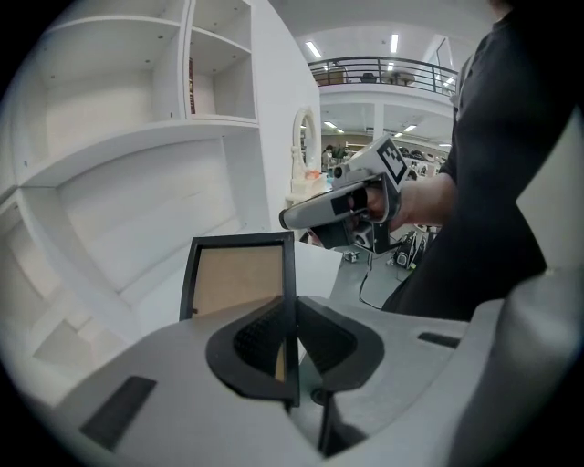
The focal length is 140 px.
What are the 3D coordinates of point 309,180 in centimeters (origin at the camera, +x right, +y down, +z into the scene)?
(20.6, -56.0, 142.8)

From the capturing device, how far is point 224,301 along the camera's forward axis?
115 mm

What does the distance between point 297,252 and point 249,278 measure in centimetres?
50.5

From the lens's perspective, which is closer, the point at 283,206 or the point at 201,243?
the point at 201,243

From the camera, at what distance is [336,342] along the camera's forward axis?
63mm

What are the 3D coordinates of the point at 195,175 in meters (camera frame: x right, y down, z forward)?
(-0.424, -0.253, 0.522)

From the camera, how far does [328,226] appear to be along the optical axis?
19.1 centimetres

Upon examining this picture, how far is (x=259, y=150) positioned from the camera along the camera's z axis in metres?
0.51

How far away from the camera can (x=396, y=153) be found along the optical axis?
14.9cm

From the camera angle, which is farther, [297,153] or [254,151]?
[297,153]

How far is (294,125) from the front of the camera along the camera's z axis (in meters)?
1.10

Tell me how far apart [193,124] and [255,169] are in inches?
12.61

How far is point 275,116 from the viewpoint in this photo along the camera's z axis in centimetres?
83.9

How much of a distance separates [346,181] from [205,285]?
0.727 ft

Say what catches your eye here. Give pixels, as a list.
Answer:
- shelf (137,146)

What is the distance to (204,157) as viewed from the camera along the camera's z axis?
0.53m

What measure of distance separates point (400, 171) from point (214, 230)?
2.484 ft

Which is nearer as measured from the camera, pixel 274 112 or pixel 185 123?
pixel 185 123
